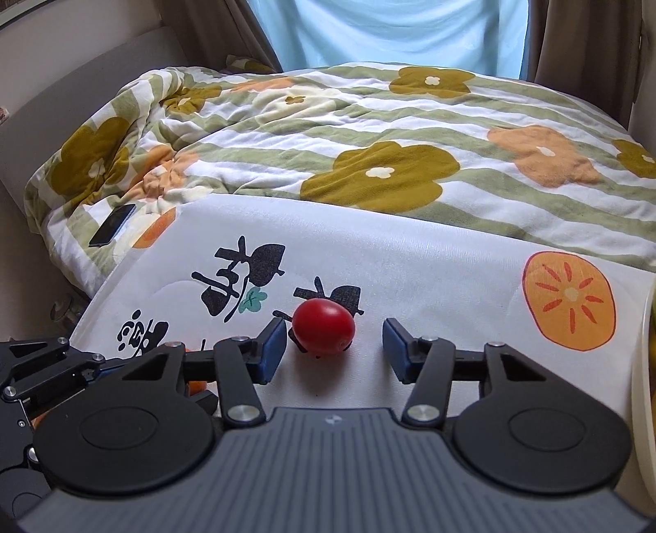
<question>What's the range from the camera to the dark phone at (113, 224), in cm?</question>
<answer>59.5 cm</answer>
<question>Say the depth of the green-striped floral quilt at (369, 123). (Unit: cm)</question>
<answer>71.6 cm</answer>
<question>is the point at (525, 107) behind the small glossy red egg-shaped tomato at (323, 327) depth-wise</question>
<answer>Yes</answer>
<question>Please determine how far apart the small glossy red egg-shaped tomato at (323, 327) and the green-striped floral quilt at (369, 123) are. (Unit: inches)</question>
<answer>26.8 in</answer>
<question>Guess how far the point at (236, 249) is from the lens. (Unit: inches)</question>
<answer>8.9 in</answer>
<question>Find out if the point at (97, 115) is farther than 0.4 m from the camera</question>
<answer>Yes</answer>
